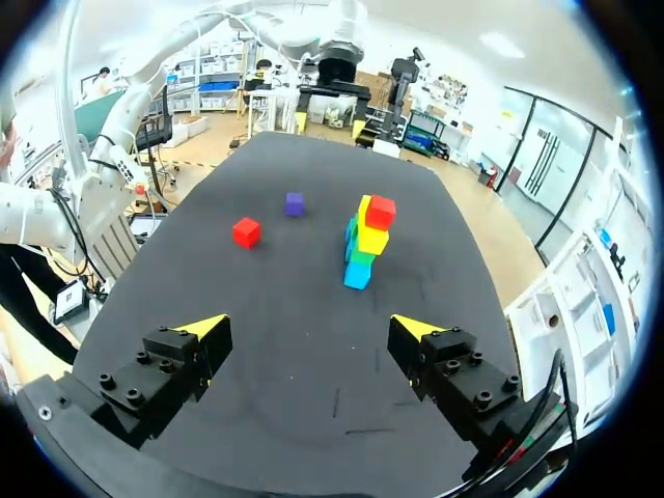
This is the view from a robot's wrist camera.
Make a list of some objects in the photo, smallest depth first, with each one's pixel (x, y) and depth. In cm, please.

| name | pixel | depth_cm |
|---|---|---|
| red cube | [381, 212] | 24.9 |
| yellow cube | [370, 241] | 26.4 |
| green cube | [359, 257] | 29.0 |
| blue cube | [357, 275] | 29.1 |
| red cube | [246, 232] | 30.7 |
| purple cube | [294, 201] | 38.0 |
| black office chair | [156, 129] | 129.1 |
| trash can | [487, 177] | 322.4 |
| cardboard box | [440, 113] | 346.1 |

